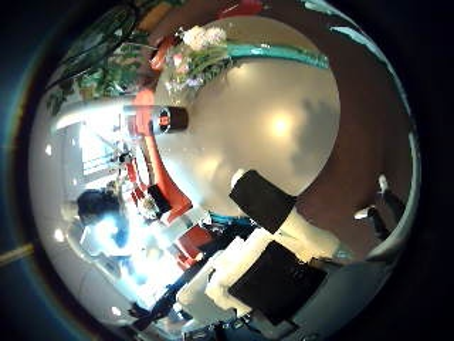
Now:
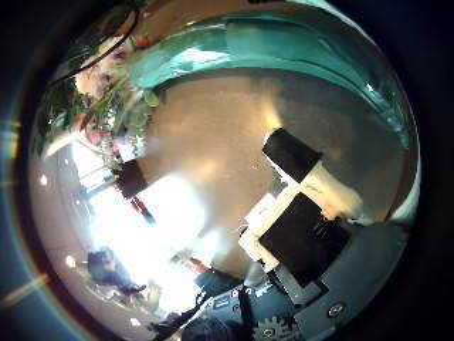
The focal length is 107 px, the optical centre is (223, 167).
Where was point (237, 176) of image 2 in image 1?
[268, 85]
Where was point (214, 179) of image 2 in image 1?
[258, 89]
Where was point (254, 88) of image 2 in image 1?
[273, 62]
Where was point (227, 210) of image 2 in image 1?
[263, 103]
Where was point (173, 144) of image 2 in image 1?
[237, 80]
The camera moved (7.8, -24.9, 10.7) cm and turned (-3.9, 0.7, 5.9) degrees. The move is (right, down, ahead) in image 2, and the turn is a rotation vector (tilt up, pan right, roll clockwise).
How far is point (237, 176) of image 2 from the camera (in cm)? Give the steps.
Same point in image 1: (268, 85)
Lens distortion: too large to triangulate
Estimated depth ≈ 10.1 cm
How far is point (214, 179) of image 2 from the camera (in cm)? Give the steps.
Same point in image 1: (258, 89)
Lens distortion: too large to triangulate
Estimated depth ≈ 11.9 cm
